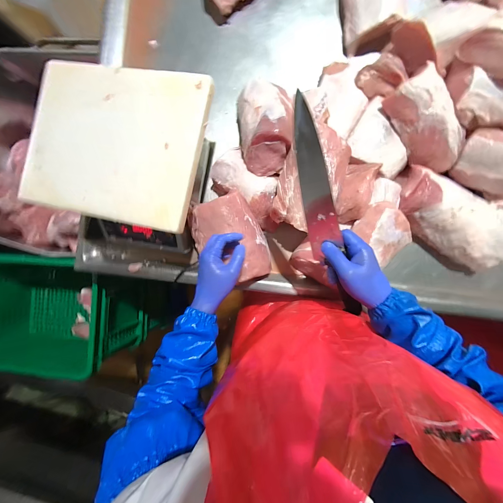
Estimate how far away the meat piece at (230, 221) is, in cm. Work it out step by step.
Edge pixels: (215, 198), (246, 281)
Actual span ≈ 19.3 cm
Span in pixels = sqrt((246 - 215)^2 + (281 - 198)^2) = 89 px
Focal length ≈ 230 px
Depth = focal length * actual span / span in pixels = 230 * 19.3 / 89 = 49.9 cm
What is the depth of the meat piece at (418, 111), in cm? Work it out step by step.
Edge pixels: (405, 81), (449, 169)
Actual span ≈ 19.1 cm
Span in pixels = sqrt((449 - 405)^2 + (169 - 81)^2) = 98 px
Depth = focal length * actual span / span in pixels = 230 * 19.1 / 98 = 44.8 cm
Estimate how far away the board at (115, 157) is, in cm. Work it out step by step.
Edge pixels: (32, 121), (200, 156)
Actual span ≈ 34.6 cm
Span in pixels = sqrt((200 - 32)^2 + (156 - 121)^2) = 172 px
Depth = focal length * actual span / span in pixels = 230 * 34.6 / 172 = 46.3 cm
